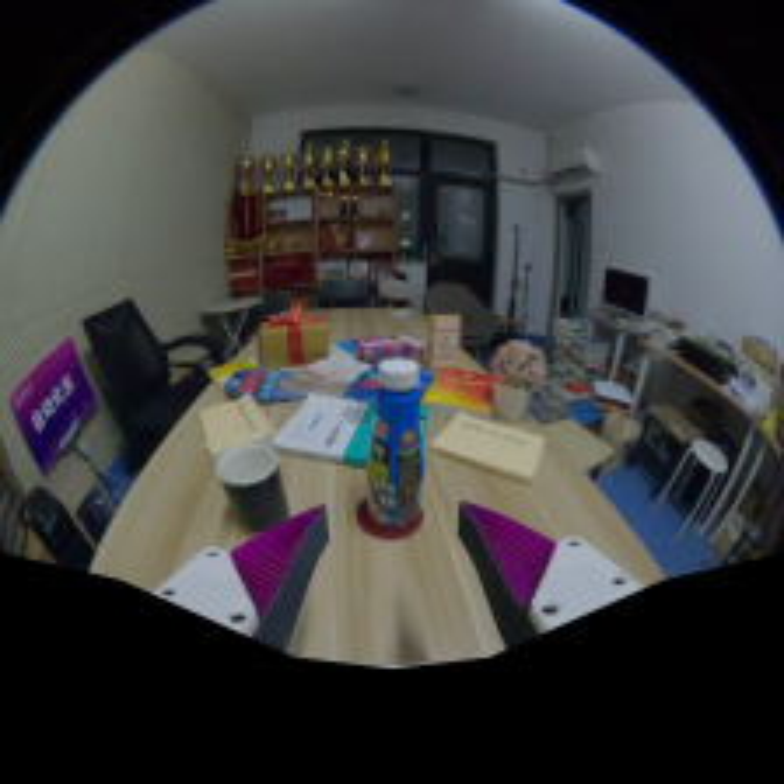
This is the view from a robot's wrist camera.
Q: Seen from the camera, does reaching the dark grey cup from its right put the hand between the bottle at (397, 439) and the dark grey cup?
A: Yes
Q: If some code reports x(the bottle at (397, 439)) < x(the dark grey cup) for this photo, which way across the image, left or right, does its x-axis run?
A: Left
